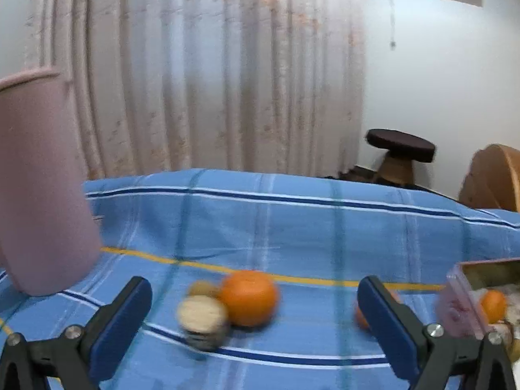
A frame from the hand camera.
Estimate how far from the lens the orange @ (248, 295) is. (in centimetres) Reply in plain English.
The orange @ (248, 295) sits 17.2 centimetres from the camera.
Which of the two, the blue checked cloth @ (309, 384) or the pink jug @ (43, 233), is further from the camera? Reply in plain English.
Out of the blue checked cloth @ (309, 384) and the pink jug @ (43, 233), the one further from the camera is the pink jug.
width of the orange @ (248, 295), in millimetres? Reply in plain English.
The span of the orange @ (248, 295) from edge to edge is 45 millimetres.
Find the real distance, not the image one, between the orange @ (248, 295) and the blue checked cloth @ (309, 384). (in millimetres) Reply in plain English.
The real-world distance between the orange @ (248, 295) and the blue checked cloth @ (309, 384) is approximately 80 millimetres.
